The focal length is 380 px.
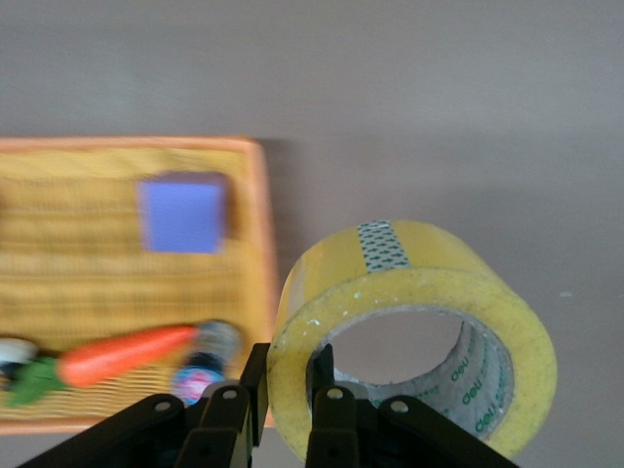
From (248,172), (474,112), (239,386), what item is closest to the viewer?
(239,386)

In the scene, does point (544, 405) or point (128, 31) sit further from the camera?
point (128, 31)

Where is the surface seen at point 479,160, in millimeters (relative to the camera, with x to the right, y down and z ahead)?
(168, -80, 385)

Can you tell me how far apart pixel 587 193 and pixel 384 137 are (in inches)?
9.12

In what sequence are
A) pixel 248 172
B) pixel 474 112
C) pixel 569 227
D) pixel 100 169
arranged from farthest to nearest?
pixel 569 227, pixel 474 112, pixel 100 169, pixel 248 172

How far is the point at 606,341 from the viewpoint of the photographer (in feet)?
1.497

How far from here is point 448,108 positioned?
0.369 meters

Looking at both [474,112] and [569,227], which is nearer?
[474,112]

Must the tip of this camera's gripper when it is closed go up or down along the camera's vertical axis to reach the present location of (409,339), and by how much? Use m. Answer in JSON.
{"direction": "down", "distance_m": 0.056}

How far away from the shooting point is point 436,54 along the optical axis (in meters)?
0.354

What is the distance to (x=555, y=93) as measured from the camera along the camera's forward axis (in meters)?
0.371

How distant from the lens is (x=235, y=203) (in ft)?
1.144

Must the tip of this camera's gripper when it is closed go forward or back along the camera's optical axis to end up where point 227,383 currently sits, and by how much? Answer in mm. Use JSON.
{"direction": "back", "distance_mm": 38}

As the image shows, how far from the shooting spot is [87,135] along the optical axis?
1.168ft

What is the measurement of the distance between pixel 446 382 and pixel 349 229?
0.089 meters

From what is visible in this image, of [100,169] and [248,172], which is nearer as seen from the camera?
[248,172]

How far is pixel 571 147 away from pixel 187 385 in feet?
1.457

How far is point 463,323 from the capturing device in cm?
19.0

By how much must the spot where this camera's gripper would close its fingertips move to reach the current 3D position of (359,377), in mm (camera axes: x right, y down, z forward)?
(63, 104, 284)

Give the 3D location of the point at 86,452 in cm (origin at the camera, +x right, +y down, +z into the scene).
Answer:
(-5.5, 5.2, 9.0)

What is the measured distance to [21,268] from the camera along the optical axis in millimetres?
384

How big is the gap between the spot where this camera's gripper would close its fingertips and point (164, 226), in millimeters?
203

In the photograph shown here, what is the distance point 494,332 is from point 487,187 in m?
0.300

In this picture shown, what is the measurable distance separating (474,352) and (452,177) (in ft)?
0.833

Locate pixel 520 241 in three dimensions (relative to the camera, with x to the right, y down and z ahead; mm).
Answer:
(225, 3, 412)

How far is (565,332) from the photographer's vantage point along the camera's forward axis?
44.9 cm

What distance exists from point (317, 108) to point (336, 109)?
0.062ft
